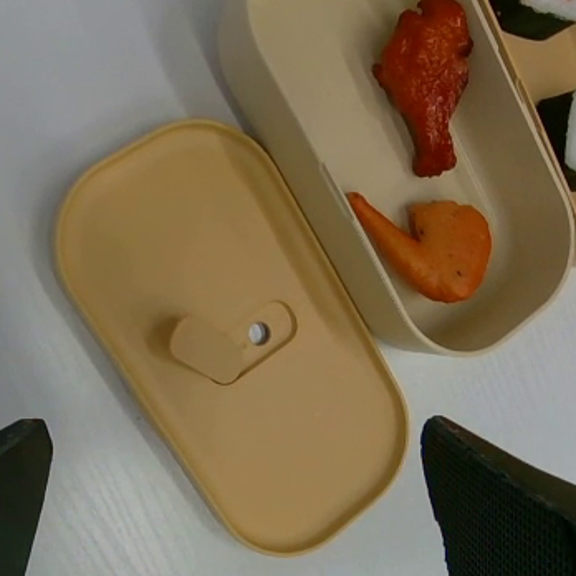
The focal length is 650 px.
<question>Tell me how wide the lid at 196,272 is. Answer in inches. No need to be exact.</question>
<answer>4</answer>
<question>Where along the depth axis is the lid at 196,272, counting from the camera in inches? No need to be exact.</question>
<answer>10</answer>
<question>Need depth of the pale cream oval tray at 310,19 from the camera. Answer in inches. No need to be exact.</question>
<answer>11</answer>
